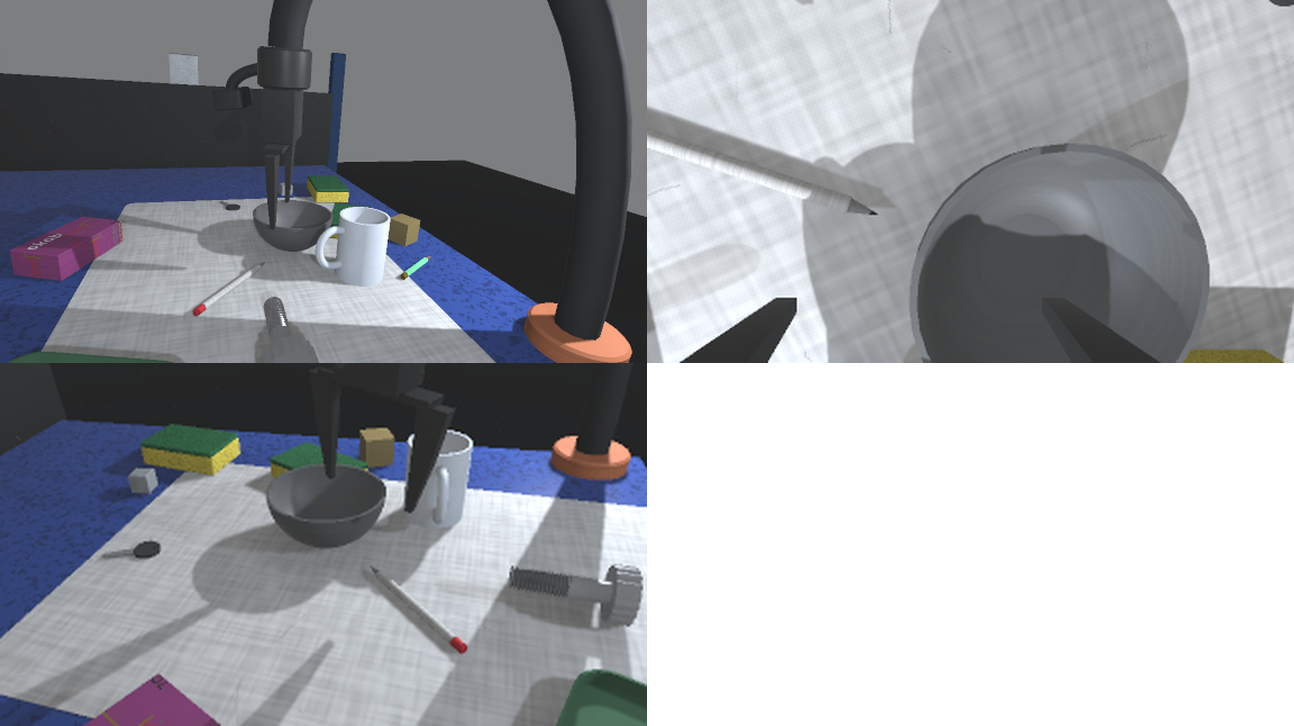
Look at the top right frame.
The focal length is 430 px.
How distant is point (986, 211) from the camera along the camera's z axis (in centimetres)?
20.9

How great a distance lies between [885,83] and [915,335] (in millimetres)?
112

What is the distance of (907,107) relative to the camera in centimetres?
20.0

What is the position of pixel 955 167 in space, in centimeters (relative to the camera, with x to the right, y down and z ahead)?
(-0.8, -0.7, 20.8)

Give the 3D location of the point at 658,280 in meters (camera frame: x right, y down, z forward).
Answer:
(-0.150, 0.048, 0.189)

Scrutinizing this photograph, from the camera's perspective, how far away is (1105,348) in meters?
0.112

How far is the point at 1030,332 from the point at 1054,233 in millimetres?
51

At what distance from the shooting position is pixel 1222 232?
24.1 cm

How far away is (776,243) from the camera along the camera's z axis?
197 millimetres

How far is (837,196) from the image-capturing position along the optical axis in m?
0.193

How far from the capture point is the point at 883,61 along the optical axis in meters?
0.195

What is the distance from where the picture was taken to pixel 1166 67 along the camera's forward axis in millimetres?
221

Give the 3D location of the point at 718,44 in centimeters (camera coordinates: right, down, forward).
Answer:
(-11.3, -6.2, 18.0)

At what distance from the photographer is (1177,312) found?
19.3cm

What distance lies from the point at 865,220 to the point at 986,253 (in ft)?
0.207
